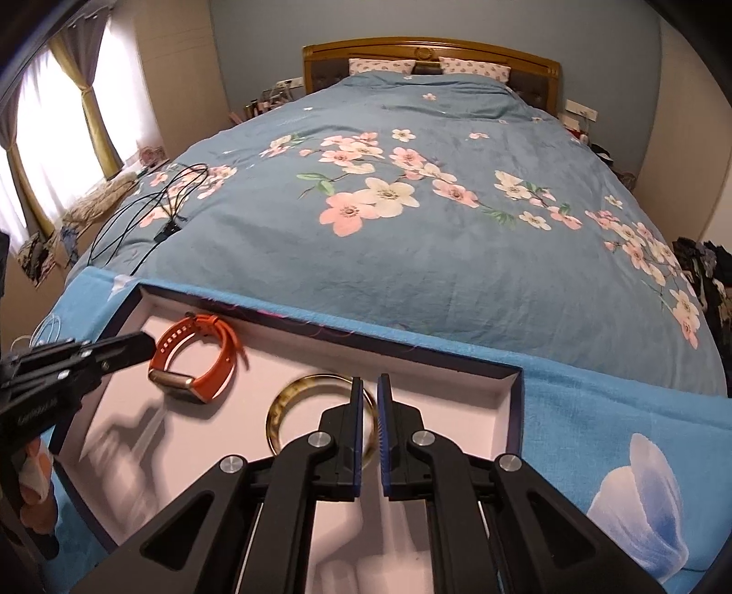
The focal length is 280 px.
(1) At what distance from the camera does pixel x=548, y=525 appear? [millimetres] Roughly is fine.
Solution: 43 mm
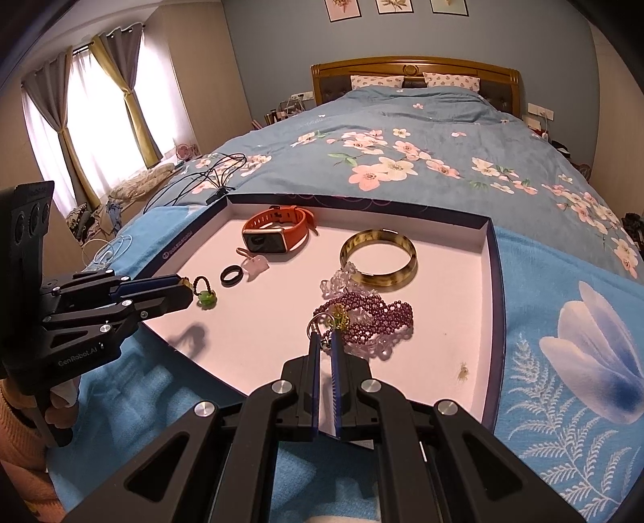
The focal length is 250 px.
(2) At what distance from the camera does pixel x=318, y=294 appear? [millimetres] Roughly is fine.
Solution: 185 mm
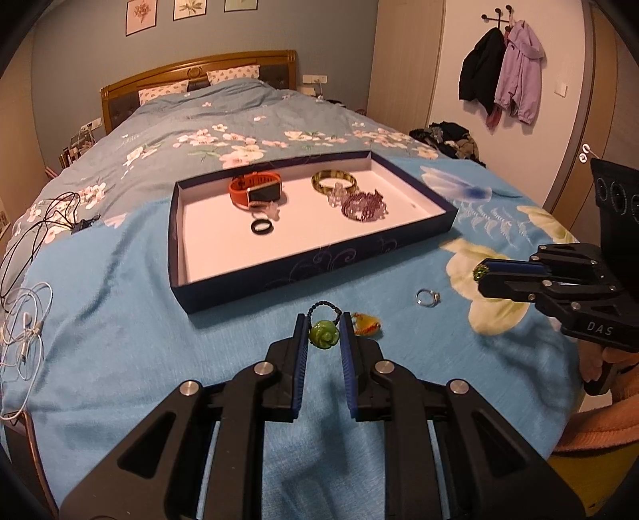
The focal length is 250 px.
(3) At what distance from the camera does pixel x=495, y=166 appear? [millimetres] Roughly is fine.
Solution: 1314 mm
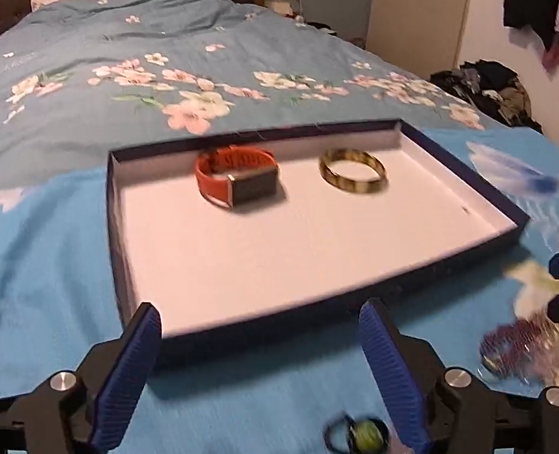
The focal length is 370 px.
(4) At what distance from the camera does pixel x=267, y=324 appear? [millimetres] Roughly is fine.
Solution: 173 mm
